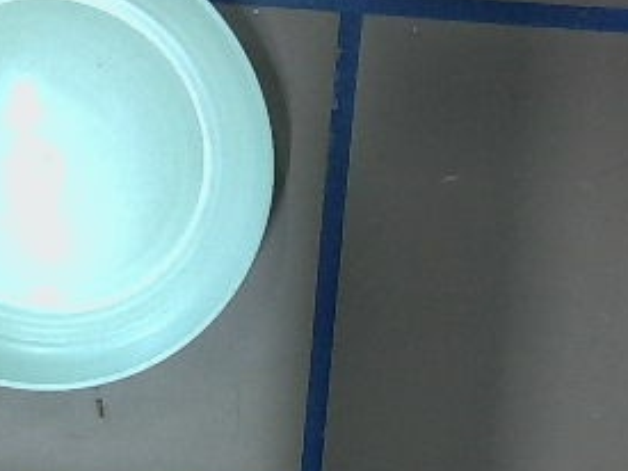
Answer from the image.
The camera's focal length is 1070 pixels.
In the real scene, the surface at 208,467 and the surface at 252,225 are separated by 12.6 cm, point to point.
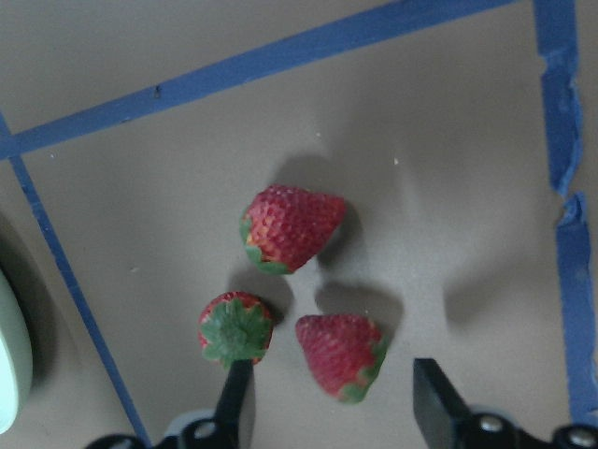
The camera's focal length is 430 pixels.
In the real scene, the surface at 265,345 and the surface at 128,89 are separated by 11.9 cm, point to point.
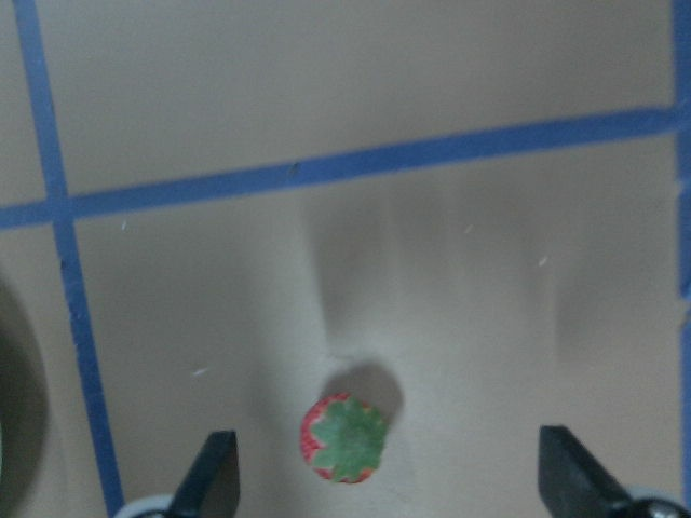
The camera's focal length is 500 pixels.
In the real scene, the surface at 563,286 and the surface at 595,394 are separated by 4.3 cm, point to point.
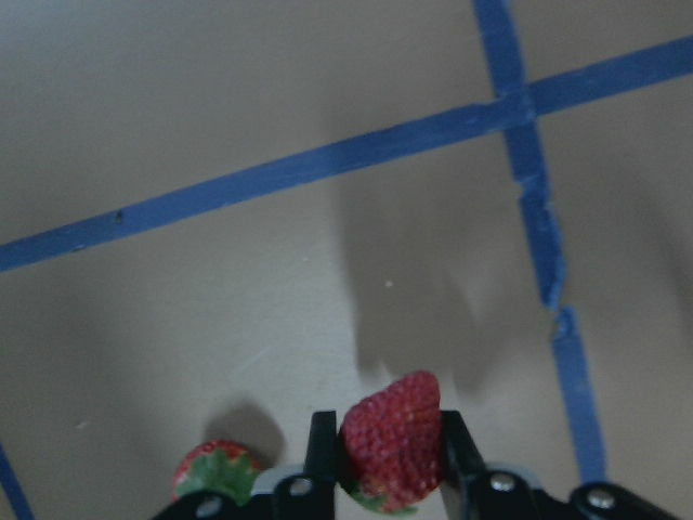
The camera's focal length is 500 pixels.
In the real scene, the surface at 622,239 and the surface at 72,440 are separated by 22.1 cm, point to point.
